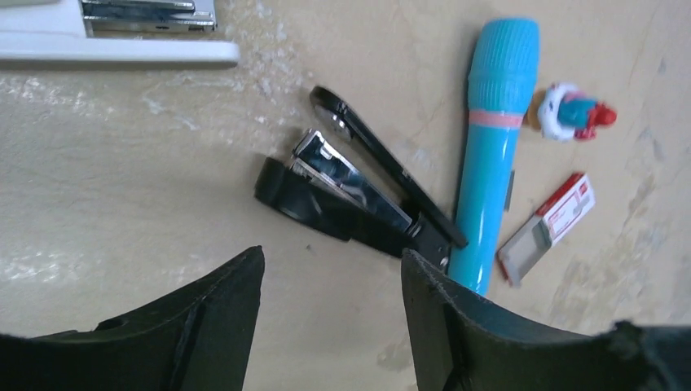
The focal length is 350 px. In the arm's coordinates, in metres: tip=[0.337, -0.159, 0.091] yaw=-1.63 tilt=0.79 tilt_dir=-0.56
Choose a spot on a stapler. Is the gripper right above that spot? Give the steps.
Stapler: pixel (315, 187)
Going straight down, the gripper lands at: (280, 217)
Error right in the image ~ 0.015 m
Error up in the image ~ 0.022 m
Image right, in the arm's axes = (cos(yaw), sin(yaw)) = (cos(-1.63), sin(-1.63)) = (-0.059, -0.998)
Image up, in the arm's axes = (-sin(yaw), cos(yaw)) = (0.998, -0.059)
Move = error right * image right + error up * image up = 0.015 * (-0.059, -0.998) + 0.022 * (0.998, -0.059) = (0.021, -0.016) m
New position = tip + move = (0.337, -0.159) + (0.021, -0.016) = (0.358, -0.175) m
Distance to move = sqrt(0.021**2 + (-0.016)**2) = 0.026 m
Lined up (within 0.02 m)? 0.026 >= 0.02, so no
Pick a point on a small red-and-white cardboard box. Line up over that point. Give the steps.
Small red-and-white cardboard box: pixel (555, 217)
Going straight down, the gripper lands at: (280, 217)
Error right in the image ~ 0.257 m
Error up in the image ~ -0.021 m
Image right, in the arm's axes = (cos(yaw), sin(yaw)) = (cos(-1.63), sin(-1.63)) = (-0.059, -0.998)
Image up, in the arm's axes = (-sin(yaw), cos(yaw)) = (0.998, -0.059)
Move = error right * image right + error up * image up = 0.257 * (-0.059, -0.998) + (-0.021) * (0.998, -0.059) = (-0.036, -0.255) m
New position = tip + move = (0.337, -0.159) + (-0.036, -0.255) = (0.301, -0.414) m
Distance to move = sqrt((-0.036)**2 + (-0.255)**2) = 0.258 m
Lined up already (within 0.02 m)? 0.258 >= 0.02, so no
